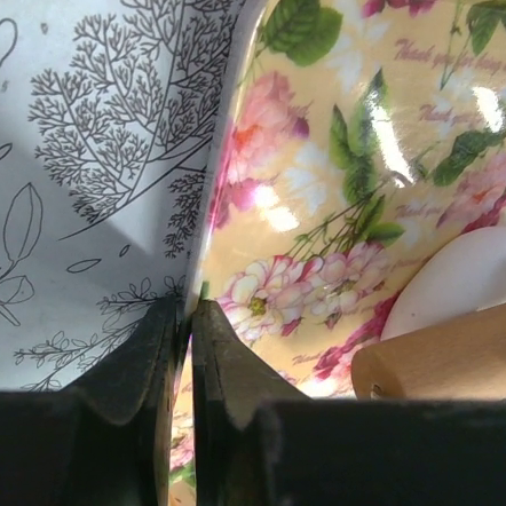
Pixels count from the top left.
Which side of centre would the floral tray at (449, 100) appear on in a copy of this photo wrongly mirrored left-to-right twice, left or right?
a: right
b: left
a: right
For the shortest reach from an image edge to the floral tray at (449, 100), should the arm enter from the left or right edge?
a: left
b: right
b: right
